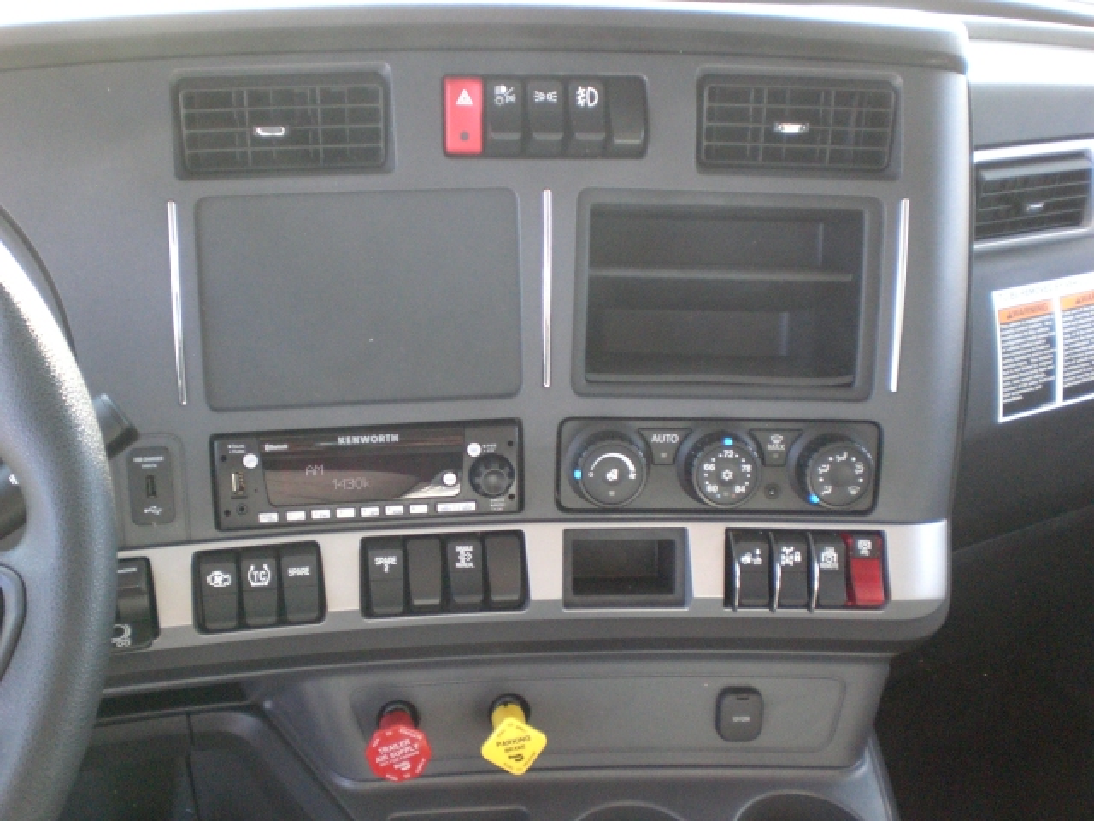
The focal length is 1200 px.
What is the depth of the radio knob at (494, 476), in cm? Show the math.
Edges: (469, 476), (515, 476)
Real size ~ 2.7 cm
Apparent size = 515 - 469 = 46 px
Depth = focal length * real size / apparent size = 1200 * 2.7 / 46 = 70.4 cm
